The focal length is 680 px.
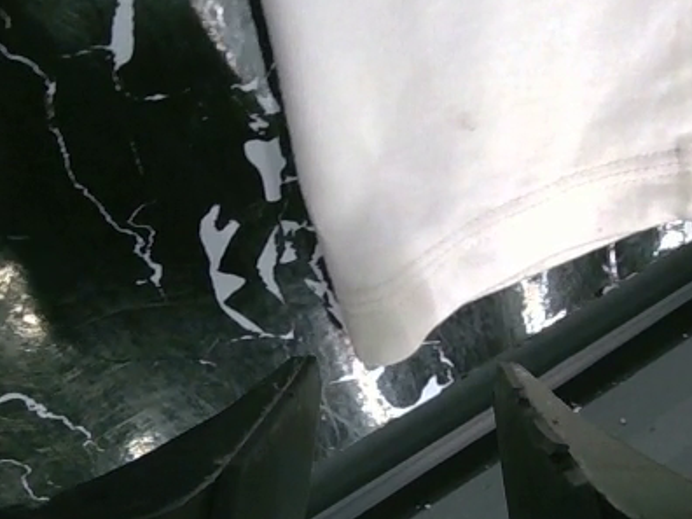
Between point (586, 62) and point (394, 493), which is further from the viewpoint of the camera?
point (394, 493)

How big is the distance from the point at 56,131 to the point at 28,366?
4.9 centimetres

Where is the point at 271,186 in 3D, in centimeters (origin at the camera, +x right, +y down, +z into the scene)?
(-1.5, -1.5, 14.8)

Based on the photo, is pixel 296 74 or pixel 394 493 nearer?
pixel 296 74

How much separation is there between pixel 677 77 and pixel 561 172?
3.7 cm

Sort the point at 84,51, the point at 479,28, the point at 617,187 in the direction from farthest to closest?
1. the point at 617,187
2. the point at 479,28
3. the point at 84,51

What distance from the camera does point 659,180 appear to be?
174 millimetres

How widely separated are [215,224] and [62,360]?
0.042 m

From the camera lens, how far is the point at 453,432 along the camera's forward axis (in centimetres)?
21.2

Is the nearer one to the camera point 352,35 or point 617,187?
point 352,35

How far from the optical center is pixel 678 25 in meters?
0.160

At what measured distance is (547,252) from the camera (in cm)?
17.8

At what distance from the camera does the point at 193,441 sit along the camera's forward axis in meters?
0.098

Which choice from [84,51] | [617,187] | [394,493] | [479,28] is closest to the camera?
[84,51]

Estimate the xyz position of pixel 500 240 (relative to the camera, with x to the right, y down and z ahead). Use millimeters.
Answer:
(39, -5, 170)

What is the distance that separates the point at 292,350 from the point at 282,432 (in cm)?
5.8

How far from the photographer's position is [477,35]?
14.4 centimetres

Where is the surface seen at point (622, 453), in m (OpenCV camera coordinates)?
(0.039, 0.027, 0.090)

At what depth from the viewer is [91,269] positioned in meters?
0.140

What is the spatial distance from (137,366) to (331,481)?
7.3cm

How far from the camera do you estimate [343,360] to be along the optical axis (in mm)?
177

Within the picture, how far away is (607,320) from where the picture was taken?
0.728 ft

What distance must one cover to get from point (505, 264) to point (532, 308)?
30 mm
